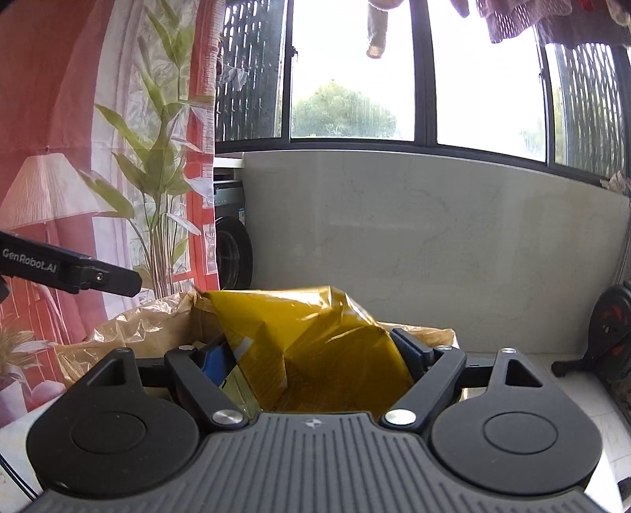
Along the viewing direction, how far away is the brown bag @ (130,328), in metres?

0.237 m

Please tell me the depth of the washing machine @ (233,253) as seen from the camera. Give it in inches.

51.6 in

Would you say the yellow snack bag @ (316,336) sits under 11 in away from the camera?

yes

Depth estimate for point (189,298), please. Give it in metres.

0.312 m

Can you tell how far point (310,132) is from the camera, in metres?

1.432 m

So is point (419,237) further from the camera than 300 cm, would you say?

no

